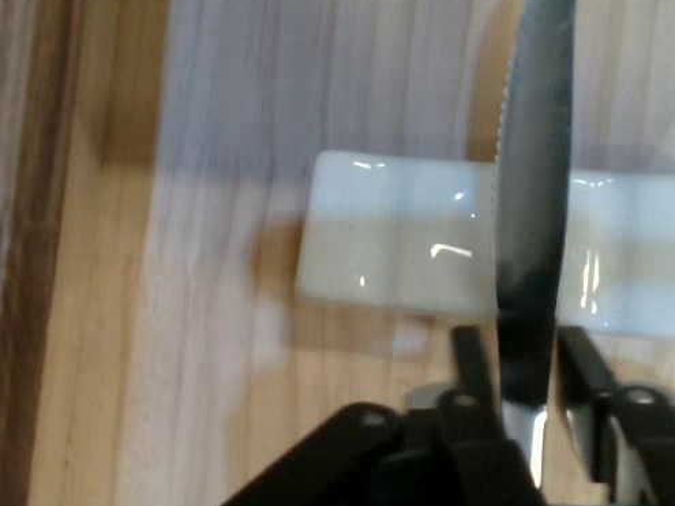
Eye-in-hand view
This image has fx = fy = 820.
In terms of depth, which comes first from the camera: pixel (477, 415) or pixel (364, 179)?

pixel (477, 415)

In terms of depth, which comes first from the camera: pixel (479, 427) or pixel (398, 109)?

pixel (479, 427)

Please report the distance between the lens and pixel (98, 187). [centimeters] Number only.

26

